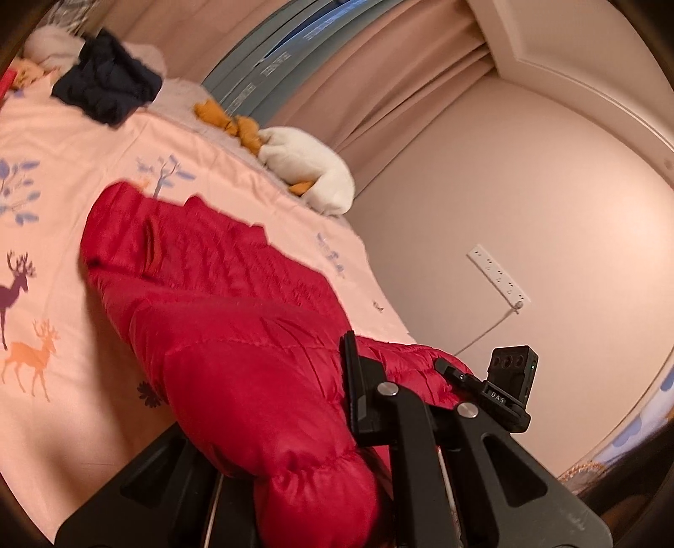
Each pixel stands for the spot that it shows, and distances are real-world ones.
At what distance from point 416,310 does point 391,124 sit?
47.60 inches

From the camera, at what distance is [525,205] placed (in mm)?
1072

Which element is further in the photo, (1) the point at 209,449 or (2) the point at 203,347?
(2) the point at 203,347

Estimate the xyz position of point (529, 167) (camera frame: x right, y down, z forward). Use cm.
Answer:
(112.2, -61.0, 108.3)

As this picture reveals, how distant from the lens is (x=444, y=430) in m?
0.065

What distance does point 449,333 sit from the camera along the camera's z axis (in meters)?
1.161

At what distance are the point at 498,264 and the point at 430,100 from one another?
124.4cm

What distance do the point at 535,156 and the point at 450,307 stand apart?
1065 mm

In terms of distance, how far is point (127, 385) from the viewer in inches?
5.67

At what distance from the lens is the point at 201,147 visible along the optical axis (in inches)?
22.81

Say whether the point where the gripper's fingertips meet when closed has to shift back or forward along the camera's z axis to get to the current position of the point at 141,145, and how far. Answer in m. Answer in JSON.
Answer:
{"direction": "forward", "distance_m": 0.306}

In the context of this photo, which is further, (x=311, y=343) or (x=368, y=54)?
(x=368, y=54)

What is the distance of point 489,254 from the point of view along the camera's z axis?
115.0cm

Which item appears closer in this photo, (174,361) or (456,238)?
(174,361)

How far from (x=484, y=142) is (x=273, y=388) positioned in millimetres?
1808

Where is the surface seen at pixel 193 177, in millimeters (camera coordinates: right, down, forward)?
(-346, -238, 542)

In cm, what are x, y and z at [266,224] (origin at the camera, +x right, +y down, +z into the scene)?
(-18.3, -13.3, 67.2)

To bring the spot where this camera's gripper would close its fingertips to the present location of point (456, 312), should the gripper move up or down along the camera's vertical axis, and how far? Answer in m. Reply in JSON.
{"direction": "down", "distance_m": 0.156}

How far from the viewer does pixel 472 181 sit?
1309mm

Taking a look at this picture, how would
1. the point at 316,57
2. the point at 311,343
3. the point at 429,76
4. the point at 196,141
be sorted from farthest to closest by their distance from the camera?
the point at 429,76, the point at 316,57, the point at 196,141, the point at 311,343

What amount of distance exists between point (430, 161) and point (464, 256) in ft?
2.379

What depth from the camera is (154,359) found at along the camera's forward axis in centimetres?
6.4

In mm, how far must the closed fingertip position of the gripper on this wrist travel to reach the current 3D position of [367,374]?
41

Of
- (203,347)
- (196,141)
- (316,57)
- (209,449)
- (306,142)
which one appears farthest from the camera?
(316,57)

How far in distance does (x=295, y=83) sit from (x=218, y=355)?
1498 mm

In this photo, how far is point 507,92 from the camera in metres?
1.239

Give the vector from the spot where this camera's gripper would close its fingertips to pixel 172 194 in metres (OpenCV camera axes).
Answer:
(-0.320, -0.192, 0.294)
